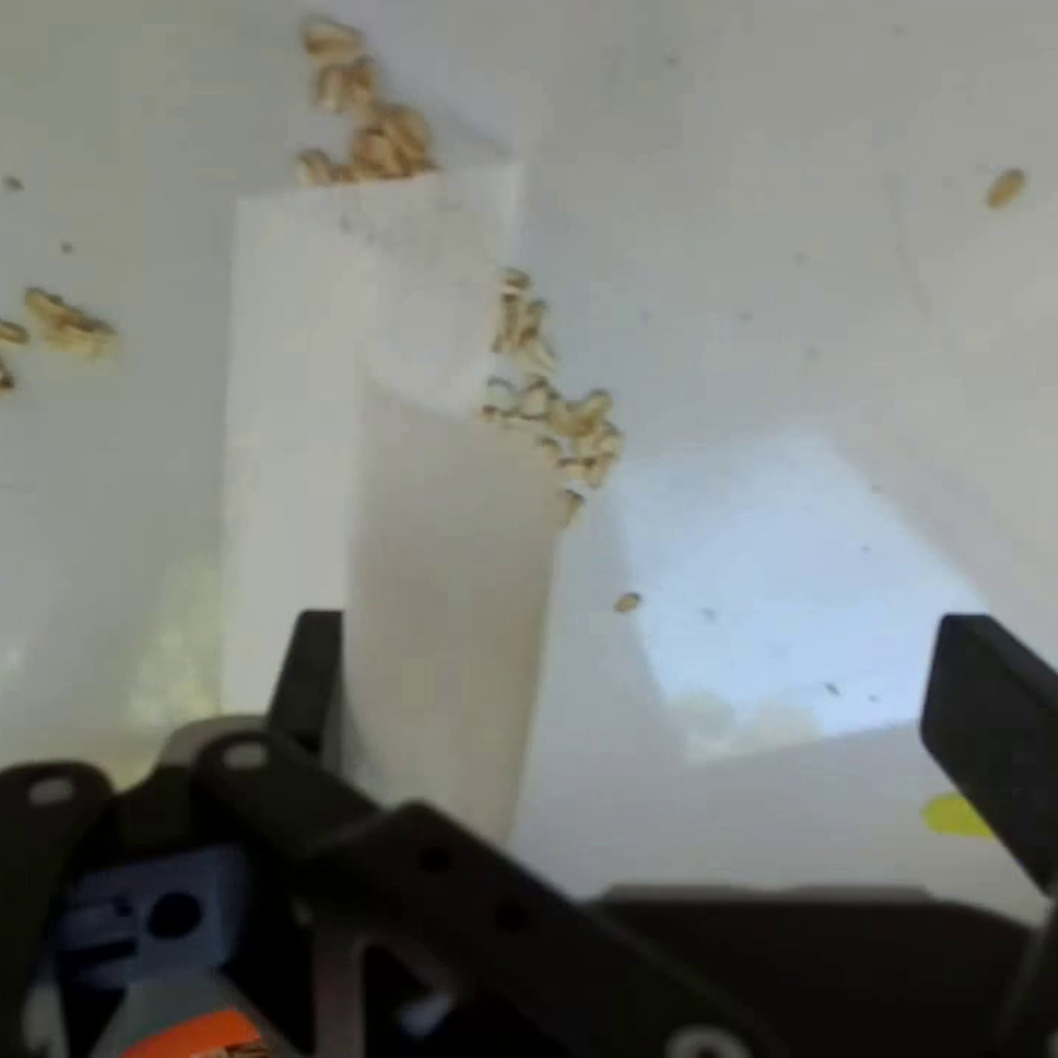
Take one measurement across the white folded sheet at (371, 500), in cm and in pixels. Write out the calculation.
Physical size: about 7.6 cm
Edges: (224, 497), (570, 506)
Size in the image = sqrt((570 - 224)^2 + (506 - 497)^2) = 346 px
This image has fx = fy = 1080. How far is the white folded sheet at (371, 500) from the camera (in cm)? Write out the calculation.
Distance = focal length * physical size / size in the image = 1080 * 7.6 / 346 = 23.7 cm
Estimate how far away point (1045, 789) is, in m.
0.130
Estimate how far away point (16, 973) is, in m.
0.083
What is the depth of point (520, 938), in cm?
8.2
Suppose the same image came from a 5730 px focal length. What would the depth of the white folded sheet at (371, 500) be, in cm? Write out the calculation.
Distance = focal length * physical size / size in the image = 5730 * 7.6 / 346 = 125.9 cm
